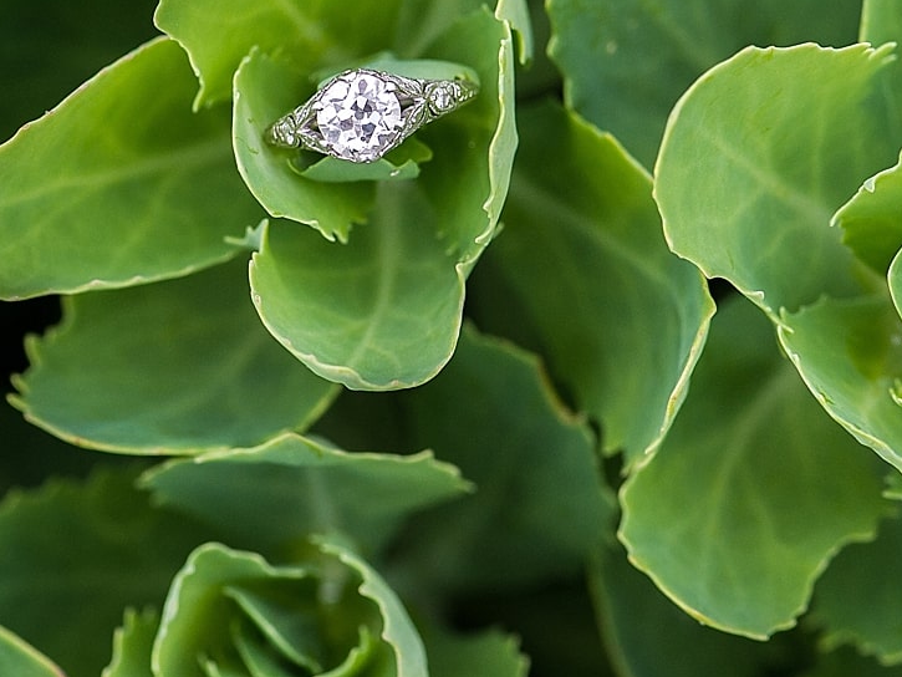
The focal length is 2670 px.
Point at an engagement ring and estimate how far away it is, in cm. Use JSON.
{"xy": [368, 113], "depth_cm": 21.9}
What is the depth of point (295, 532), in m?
0.245
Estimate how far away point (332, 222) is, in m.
0.224
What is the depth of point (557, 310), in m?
0.244
